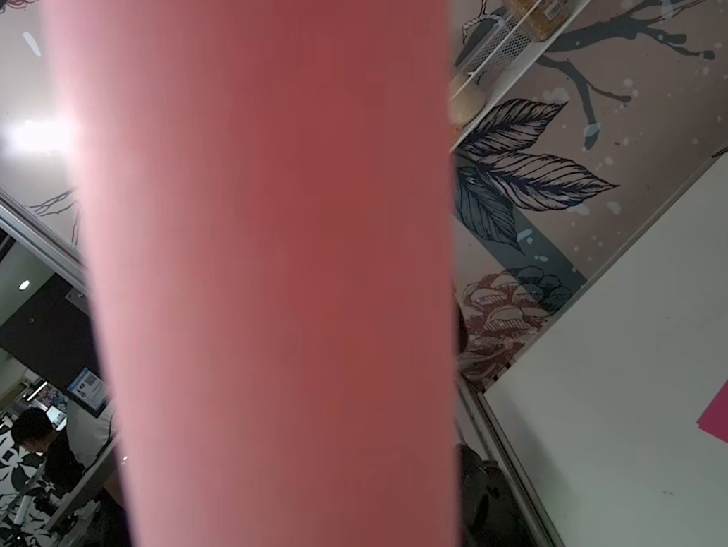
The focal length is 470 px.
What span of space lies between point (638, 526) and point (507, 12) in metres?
0.64

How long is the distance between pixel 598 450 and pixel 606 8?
24.14 inches

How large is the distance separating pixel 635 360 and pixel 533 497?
20.6 cm

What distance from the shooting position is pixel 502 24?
2.286 feet

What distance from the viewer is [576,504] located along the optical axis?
1.877 feet

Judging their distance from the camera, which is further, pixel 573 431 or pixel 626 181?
pixel 626 181

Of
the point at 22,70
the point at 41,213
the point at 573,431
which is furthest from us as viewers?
the point at 41,213

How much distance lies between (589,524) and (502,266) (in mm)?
407

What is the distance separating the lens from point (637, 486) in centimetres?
53.0

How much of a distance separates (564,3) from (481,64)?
0.416ft

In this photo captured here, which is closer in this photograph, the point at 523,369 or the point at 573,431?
the point at 573,431

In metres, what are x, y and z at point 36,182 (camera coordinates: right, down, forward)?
(-0.535, -0.140, 0.743)

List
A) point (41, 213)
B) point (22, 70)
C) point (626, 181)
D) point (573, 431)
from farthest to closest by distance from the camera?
1. point (626, 181)
2. point (41, 213)
3. point (22, 70)
4. point (573, 431)

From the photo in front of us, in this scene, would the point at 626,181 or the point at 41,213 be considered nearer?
the point at 41,213

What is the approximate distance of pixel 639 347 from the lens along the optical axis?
63.6cm

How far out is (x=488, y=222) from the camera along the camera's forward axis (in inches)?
32.81

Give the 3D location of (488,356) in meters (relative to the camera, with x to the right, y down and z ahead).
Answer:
(0.228, 0.139, 0.907)

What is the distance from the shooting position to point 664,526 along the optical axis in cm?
48.9

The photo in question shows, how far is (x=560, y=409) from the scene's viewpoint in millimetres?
675

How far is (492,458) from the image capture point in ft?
2.30

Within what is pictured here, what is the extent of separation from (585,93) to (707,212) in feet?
0.81

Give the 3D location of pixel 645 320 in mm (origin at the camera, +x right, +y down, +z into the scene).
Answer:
(372, 54, 654)

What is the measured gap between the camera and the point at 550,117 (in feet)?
2.58
